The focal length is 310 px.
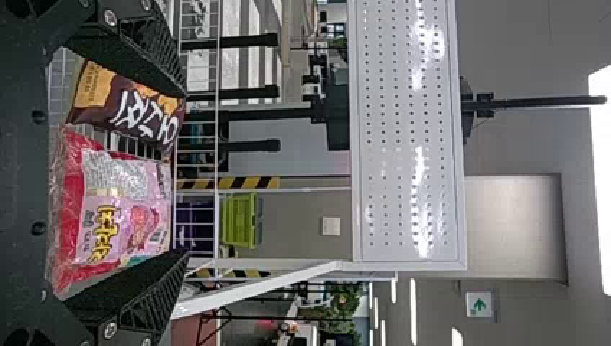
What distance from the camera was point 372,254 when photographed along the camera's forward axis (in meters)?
0.533

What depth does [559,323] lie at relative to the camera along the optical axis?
1.720 metres

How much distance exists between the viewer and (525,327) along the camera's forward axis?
2.004 m

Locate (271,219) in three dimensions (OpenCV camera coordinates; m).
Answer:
(-0.239, 0.308, 2.052)

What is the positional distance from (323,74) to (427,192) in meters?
7.408

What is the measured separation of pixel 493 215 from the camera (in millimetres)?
1789

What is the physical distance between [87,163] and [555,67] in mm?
2373

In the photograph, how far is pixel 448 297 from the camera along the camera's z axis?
2456 millimetres

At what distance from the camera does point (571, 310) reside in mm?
1638

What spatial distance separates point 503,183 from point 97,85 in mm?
2001

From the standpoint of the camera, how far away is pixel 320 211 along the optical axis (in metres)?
1.985

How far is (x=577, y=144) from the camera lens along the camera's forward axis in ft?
5.405

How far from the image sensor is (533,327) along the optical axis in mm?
1925

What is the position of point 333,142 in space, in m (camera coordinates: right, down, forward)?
(0.118, -0.143, 1.442)

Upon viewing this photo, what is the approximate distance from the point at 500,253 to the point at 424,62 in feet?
5.343

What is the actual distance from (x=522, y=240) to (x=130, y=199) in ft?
6.582

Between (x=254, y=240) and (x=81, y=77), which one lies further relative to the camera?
(x=254, y=240)

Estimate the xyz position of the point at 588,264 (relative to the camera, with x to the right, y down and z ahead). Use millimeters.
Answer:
(1394, 455, 1539)

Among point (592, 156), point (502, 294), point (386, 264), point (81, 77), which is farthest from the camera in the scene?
point (502, 294)

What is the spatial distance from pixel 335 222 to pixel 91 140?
1.685 m

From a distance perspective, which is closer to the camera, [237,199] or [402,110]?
[402,110]

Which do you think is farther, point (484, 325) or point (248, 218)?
point (484, 325)

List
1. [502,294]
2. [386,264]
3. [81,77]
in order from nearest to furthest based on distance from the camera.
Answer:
[81,77] → [386,264] → [502,294]
